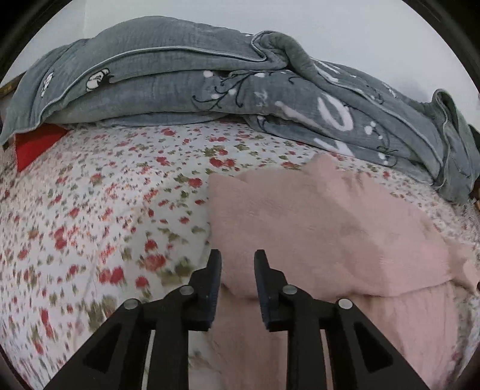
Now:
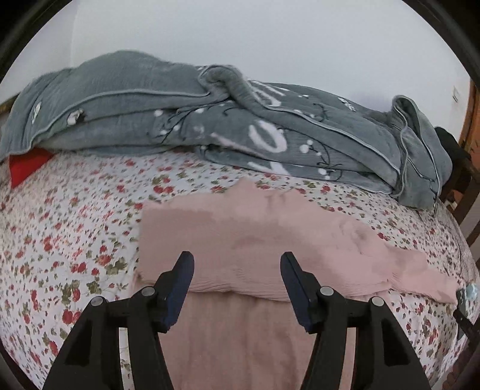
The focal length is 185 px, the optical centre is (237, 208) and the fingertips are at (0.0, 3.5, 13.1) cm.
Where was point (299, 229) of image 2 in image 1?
[379, 216]
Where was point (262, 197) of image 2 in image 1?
[340, 178]
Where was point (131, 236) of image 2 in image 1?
[193, 225]
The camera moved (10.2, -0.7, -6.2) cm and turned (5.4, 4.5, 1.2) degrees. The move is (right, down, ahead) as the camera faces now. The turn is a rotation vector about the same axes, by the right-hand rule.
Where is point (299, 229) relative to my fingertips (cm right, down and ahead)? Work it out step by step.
Same point in image 1: (379, 216)
Lens distortion: too large to triangulate
Depth ≈ 29.8 cm
Right of the camera ≈ 10.5 cm
Down from the camera ≈ 3.5 cm
Offset = (right, down, depth) - fingertips = (10.5, 3.5, 29.8) - (0.0, 3.5, 13.1) = (10.5, 0.0, 16.7) cm
If I closed now, would that point be between the fingertips? no
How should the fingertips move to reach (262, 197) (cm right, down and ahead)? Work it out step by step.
Same point in image 1: (340, 178)
Lens distortion: too large to triangulate
Depth ≈ 35.3 cm
Right of the camera ≈ 5.0 cm
Down from the camera ≈ -2.2 cm
Offset = (right, down, depth) - fingertips = (5.0, -2.2, 35.3) - (0.0, 3.5, 13.1) = (5.0, -5.7, 22.2) cm
If I closed now, would that point be between the fingertips? no
